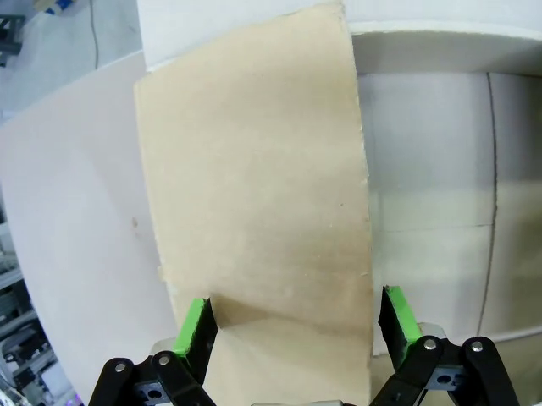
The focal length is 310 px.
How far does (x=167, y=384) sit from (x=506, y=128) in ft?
0.89

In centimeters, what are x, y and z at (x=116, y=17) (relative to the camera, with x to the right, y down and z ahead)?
(-71.1, -87.7, 109.5)

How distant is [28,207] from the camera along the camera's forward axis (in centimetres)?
35.0

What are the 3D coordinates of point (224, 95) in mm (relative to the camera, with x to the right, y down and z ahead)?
(-18, -45, 117)

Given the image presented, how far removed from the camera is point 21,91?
1.34 metres

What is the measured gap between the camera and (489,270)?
214mm

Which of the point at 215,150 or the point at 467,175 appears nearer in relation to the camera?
the point at 215,150

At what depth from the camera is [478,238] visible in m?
0.21

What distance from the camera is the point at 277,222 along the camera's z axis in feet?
0.38

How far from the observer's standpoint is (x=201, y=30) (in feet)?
0.44

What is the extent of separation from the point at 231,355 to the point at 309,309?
2.51 inches

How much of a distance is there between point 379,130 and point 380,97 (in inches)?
1.00

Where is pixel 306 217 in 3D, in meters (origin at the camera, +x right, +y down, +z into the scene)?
(0.013, 0.004, 0.110)

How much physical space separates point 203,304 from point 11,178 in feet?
1.44

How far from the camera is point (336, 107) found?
0.10m

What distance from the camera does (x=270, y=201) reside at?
0.12 meters

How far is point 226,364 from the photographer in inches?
6.21

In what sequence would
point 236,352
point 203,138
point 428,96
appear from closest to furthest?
1. point 203,138
2. point 236,352
3. point 428,96

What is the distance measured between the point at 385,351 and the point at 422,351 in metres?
0.19

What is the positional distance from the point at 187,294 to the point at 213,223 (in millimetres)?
52

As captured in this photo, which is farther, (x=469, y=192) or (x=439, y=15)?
(x=469, y=192)

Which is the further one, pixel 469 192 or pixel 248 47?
pixel 469 192

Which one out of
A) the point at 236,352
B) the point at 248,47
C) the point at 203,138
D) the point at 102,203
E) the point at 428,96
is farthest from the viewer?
the point at 102,203
